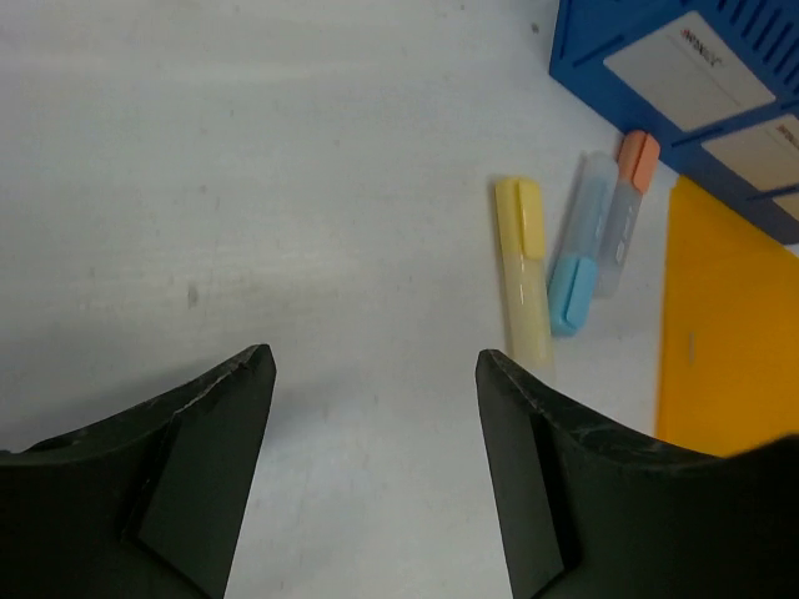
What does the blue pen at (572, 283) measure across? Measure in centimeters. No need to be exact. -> About 2 centimeters.
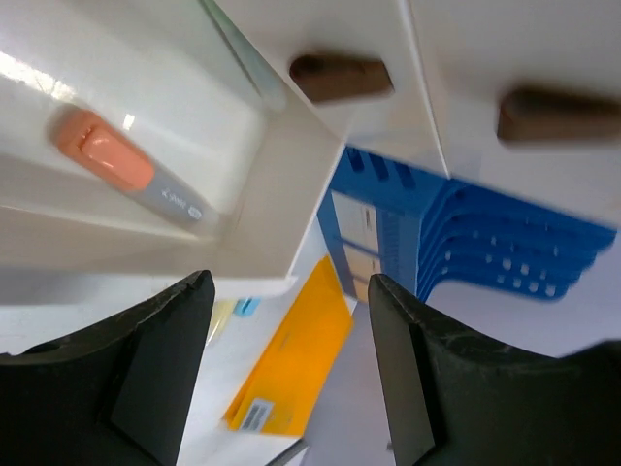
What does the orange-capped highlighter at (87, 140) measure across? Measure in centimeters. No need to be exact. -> About 2 centimeters.
